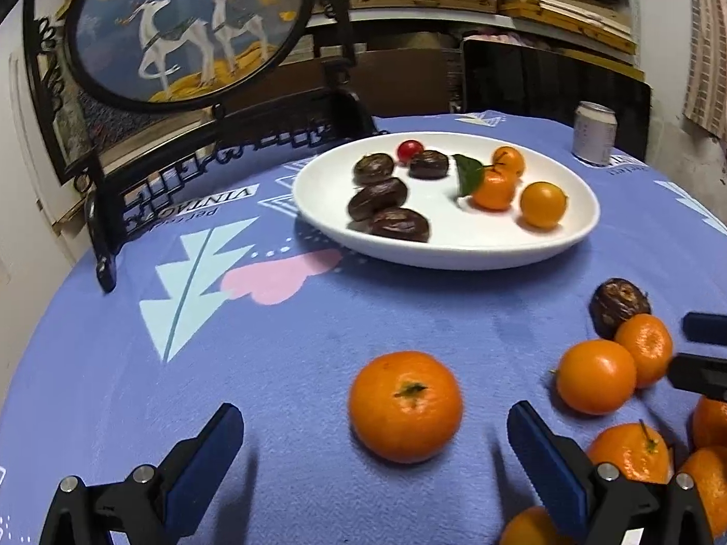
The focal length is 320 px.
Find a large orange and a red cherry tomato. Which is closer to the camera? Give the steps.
Large orange: at (406, 401), depth ≈ 10.5 cm
Red cherry tomato: at (409, 148), depth ≈ 30.1 cm
Comparison: 10.5 < 30.1
Answer: large orange
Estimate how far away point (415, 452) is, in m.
0.10
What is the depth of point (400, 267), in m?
0.21
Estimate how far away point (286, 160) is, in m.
0.39
